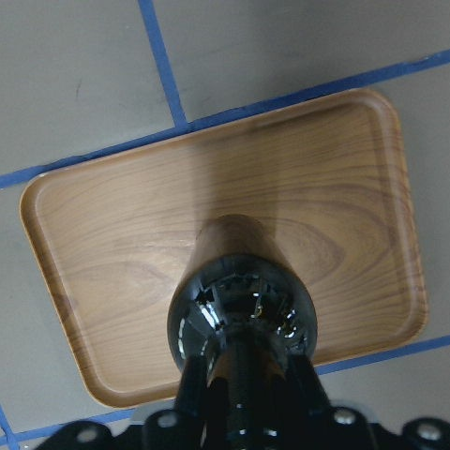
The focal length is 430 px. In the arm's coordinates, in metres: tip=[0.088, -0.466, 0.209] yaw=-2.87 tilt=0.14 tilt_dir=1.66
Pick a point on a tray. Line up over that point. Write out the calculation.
Tray: at (314, 168)
Spot straight below the gripper: (232, 235)
Offset right in the image ≈ 0.066 m
Offset up in the image ≈ 0.055 m
Image right, in the arm's axes = (cos(yaw), sin(yaw)) = (cos(-2.87), sin(-2.87)) = (-0.963, -0.268)
Image up, in the arm's axes = (-sin(yaw), cos(yaw)) = (0.268, -0.963)
Move = offset right × image right + offset up × image up = 0.066 × (-0.963, -0.268) + 0.055 × (0.268, -0.963) = (-0.049, -0.071) m
New position = tip + move = (0.088, -0.466) + (-0.049, -0.071) = (0.039, -0.537) m
Length of the move = √((-0.049)² + (-0.071)²) = 0.086 m
Already lined up (within 0.02 m)? 0.086 ≥ 0.02, so no
